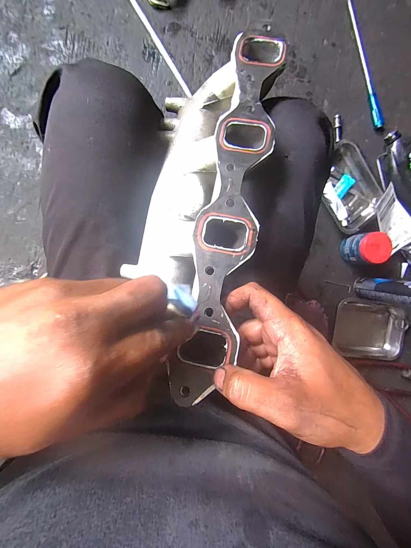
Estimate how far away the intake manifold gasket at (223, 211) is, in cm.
23.0
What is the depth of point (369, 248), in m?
0.692
